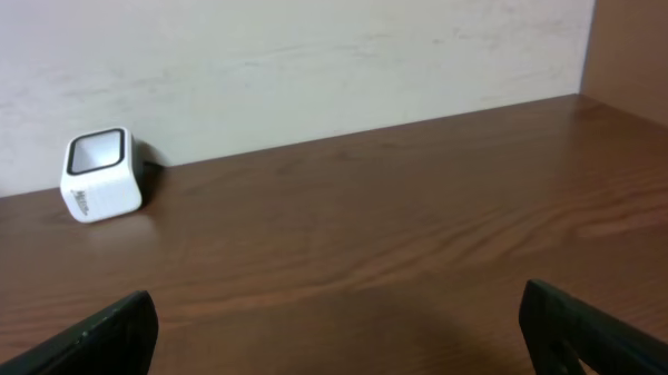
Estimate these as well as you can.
Query: From the camera's viewpoint, is pixel [340, 102] closer in than pixel [231, 200]?
Result: no
Query: How far into the scene is pixel [406, 177], counting from the camera, in inches?
Result: The camera is 18.5 in from pixel [406, 177].
Query: how far away is pixel [376, 155] from the camera in this shot
Measure in inches.
Result: Close to 20.9 in.
Query: Find the distance between pixel [179, 238] and the camera. Measure in inches.
Result: Maybe 16.4 in.
Query: Measure pixel [376, 155] to pixel [340, 102], straight line. Measure in inches.
Result: Around 4.3 in, point to point.
Query: What's the camera's distance to pixel [334, 124], in inches?
Result: Looks like 23.1 in.
Query: Distance from camera to pixel [224, 114]: does it exceed 10 in?
Result: yes
